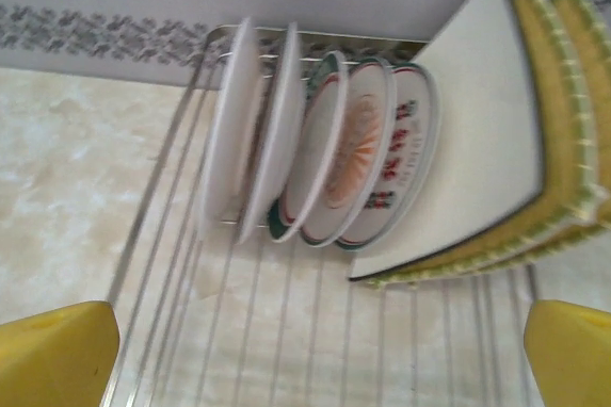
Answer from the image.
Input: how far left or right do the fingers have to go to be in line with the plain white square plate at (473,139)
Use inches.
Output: 4.5 inches to the right.
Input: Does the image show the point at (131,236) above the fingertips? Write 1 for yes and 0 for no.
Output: 1.
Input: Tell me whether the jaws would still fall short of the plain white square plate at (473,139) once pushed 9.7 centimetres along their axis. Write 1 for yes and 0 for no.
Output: 1
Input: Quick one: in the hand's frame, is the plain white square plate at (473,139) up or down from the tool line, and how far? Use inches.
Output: 1.8 inches down.
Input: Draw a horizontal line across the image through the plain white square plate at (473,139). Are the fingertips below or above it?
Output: Below.
